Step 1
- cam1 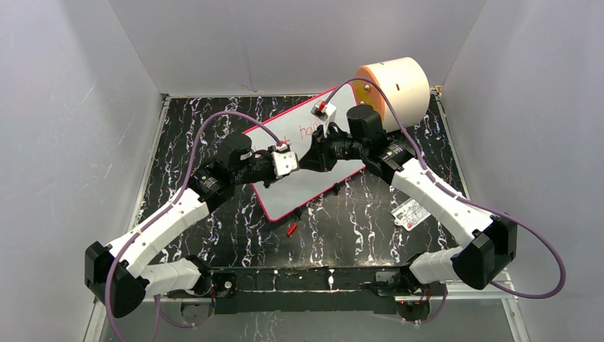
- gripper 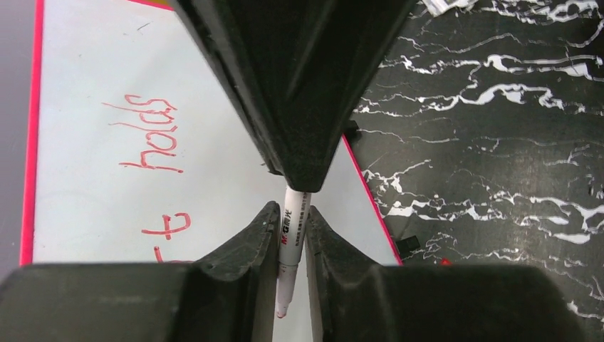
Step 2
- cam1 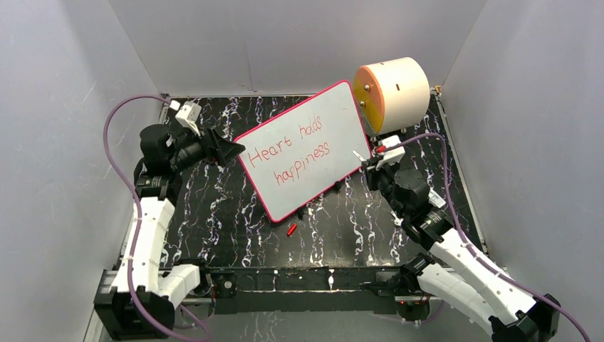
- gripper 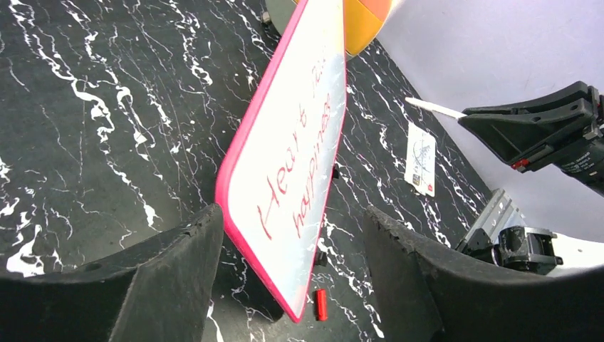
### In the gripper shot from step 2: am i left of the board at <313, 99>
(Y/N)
Y

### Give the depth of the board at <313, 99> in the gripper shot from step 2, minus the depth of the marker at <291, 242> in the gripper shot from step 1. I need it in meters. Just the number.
0.21

